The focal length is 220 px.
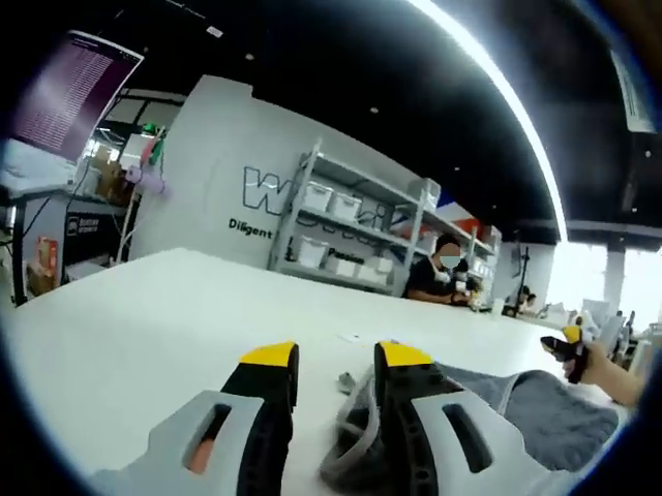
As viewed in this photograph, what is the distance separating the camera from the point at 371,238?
10.110ft

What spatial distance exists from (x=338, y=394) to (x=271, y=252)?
98.90 inches

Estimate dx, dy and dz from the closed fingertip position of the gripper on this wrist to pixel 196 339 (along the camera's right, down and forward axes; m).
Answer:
(-0.161, 0.058, 0.080)

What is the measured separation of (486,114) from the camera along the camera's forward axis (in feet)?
5.584

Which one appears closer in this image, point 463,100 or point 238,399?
point 238,399

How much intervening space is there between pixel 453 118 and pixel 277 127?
2.217m

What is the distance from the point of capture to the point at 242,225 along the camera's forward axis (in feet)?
7.922

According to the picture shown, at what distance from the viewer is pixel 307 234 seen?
2752 millimetres

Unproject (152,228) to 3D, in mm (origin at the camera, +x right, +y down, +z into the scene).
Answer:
(-1938, -200, 1728)

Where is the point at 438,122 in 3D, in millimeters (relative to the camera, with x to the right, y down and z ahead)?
(1280, -1559, 2189)

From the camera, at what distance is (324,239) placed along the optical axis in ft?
9.374

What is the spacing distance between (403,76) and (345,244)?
2235mm

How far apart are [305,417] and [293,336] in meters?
0.182

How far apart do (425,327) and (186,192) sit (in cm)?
246.7

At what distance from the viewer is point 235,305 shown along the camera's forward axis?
1.207 ft

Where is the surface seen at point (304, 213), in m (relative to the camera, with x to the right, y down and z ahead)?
(-0.348, -0.393, 2.477)

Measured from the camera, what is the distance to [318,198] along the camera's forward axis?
6.984ft

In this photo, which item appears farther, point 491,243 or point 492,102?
point 491,243

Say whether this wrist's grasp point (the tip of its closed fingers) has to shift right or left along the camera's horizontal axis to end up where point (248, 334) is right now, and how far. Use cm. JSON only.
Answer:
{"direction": "left", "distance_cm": 12.0}

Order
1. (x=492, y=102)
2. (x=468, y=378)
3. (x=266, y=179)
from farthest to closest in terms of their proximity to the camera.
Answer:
(x=266, y=179)
(x=492, y=102)
(x=468, y=378)

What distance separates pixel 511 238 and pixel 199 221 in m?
6.753

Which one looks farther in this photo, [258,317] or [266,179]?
[266,179]

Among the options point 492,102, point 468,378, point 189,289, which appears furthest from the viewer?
point 492,102

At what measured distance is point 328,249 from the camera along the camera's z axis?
2877mm

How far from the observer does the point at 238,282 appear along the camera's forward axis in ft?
1.778

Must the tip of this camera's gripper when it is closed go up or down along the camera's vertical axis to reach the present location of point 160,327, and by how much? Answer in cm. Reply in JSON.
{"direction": "down", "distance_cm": 4.5}

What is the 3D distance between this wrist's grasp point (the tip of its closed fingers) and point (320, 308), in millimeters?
432
